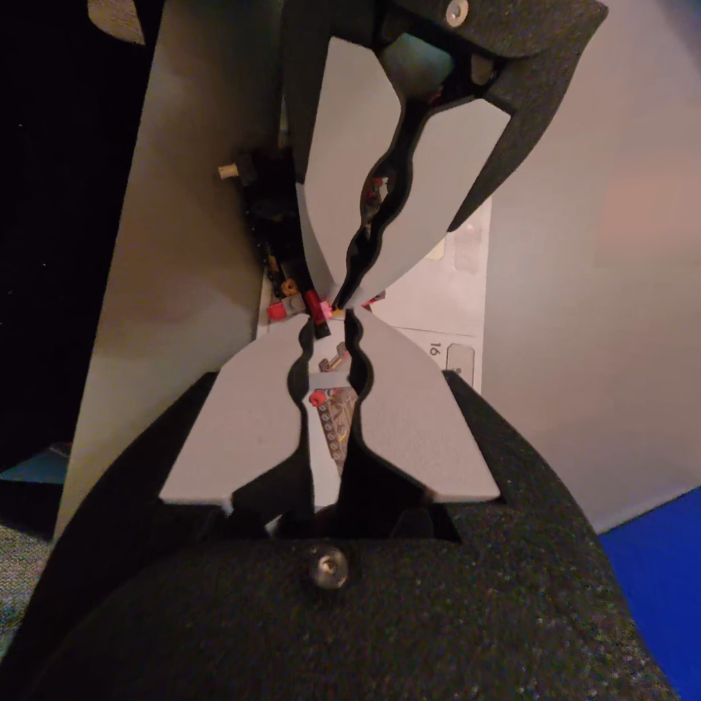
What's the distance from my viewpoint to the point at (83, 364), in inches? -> about 7.4 in
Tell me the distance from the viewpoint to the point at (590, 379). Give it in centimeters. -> about 21.7 cm
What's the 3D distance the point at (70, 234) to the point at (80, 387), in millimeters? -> about 98 mm
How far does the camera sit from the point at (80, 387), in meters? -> about 0.198 m
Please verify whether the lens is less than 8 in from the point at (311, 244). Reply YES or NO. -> YES
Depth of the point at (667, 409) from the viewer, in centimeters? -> about 23.2 cm
